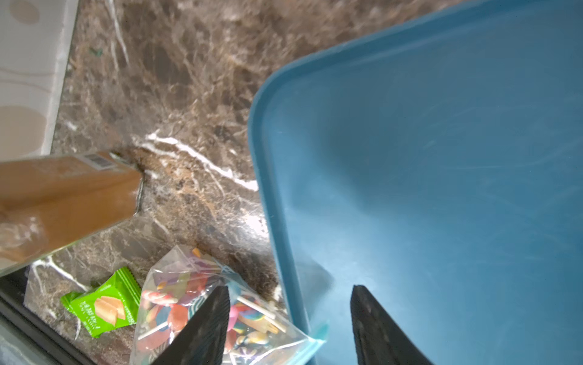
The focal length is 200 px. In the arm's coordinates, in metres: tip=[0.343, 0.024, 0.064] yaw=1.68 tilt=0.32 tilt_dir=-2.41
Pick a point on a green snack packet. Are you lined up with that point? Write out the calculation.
Green snack packet: at (103, 303)
Where the gripper would land: (303, 240)
Error right in the image: about -0.184 m
Error up in the image: about -0.071 m
Image right, in the arm's axes = (cos(yaw), sin(yaw)) = (cos(1.68), sin(1.68)) = (-0.109, 0.994)
Image up, in the arm's axes = (-sin(yaw), cos(yaw)) = (-0.994, -0.109)
Move = error right * image right + error up * image up = -0.184 * (-0.109, 0.994) + (-0.071) * (-0.994, -0.109) = (0.091, -0.175) m
New position = tip + move = (0.343, 0.024) + (0.091, -0.175) = (0.434, -0.151) m
Length of the move = sqrt(0.091^2 + (-0.175)^2) = 0.197 m
Lined up (within 0.02 m)? 0.197 >= 0.02, so no
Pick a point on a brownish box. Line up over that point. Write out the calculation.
Brownish box: at (69, 196)
Where the gripper would land: (303, 240)
Error right in the image: about -0.127 m
Error up in the image: about 0.039 m
Image right, in the arm's axes = (cos(yaw), sin(yaw)) = (cos(1.68), sin(1.68)) = (-0.109, 0.994)
Image up, in the arm's axes = (-sin(yaw), cos(yaw)) = (-0.994, -0.109)
Move = error right * image right + error up * image up = -0.127 * (-0.109, 0.994) + 0.039 * (-0.994, -0.109) = (-0.025, -0.130) m
New position = tip + move = (0.343, 0.024) + (-0.025, -0.130) = (0.318, -0.106) m
Length of the move = sqrt((-0.025)^2 + (-0.130)^2) = 0.132 m
Already lined up (within 0.02 m)? 0.132 >= 0.02, so no
